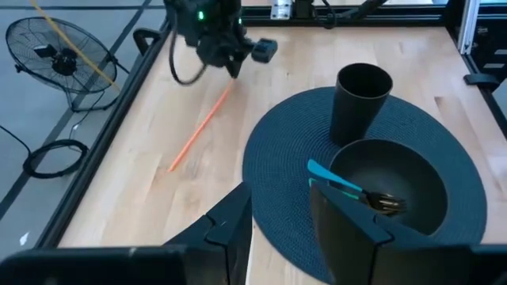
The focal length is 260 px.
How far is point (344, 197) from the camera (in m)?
0.086
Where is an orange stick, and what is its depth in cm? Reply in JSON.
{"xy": [184, 151], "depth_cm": 47.9}
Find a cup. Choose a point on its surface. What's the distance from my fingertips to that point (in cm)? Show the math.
Where the fingertips would meet: pixel (279, 190), depth ≈ 11.0 cm
Cup: pixel (363, 88), depth ≈ 40.6 cm
Ahead = object depth - fingertip depth = 40.6 - 11.0 = 29.6 cm
Right of the fingertips ≈ 16.1 cm
Down from the fingertips ≈ -10.9 cm
Distance = √(ahead² + right² + down²) = √(29.6² + 16.1² + (-10.9)²) = 35.4 cm
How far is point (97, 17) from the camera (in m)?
2.656
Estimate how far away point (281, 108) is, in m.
0.521
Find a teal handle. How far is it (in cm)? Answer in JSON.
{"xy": [318, 169], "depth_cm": 33.4}
